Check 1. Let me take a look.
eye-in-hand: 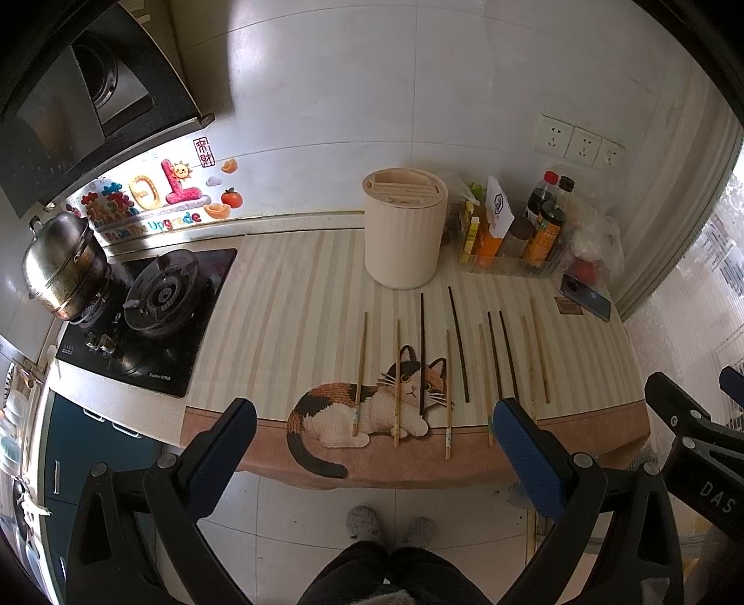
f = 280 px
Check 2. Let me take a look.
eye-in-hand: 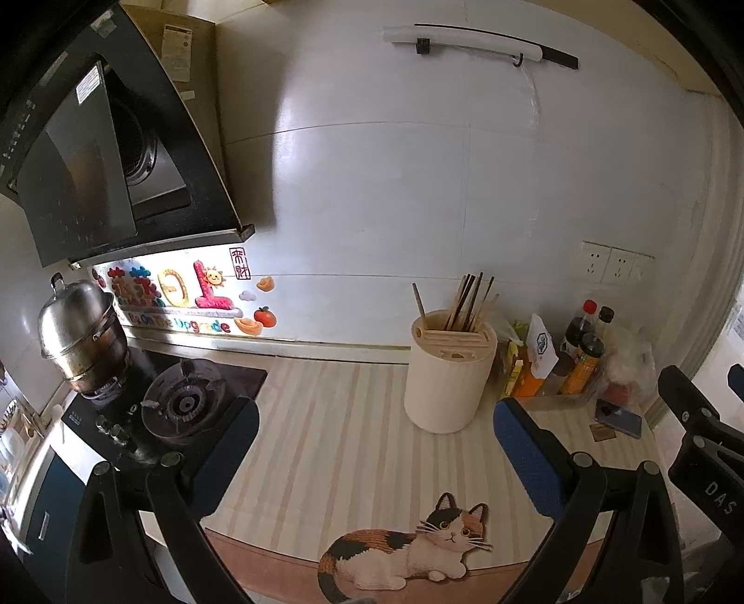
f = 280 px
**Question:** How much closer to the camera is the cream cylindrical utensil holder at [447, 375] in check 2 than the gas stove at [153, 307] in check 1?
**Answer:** 10.1cm.

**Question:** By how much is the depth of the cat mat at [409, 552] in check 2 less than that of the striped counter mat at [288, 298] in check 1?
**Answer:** 25.1cm.

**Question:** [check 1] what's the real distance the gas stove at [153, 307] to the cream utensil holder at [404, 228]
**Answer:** 57.4cm.

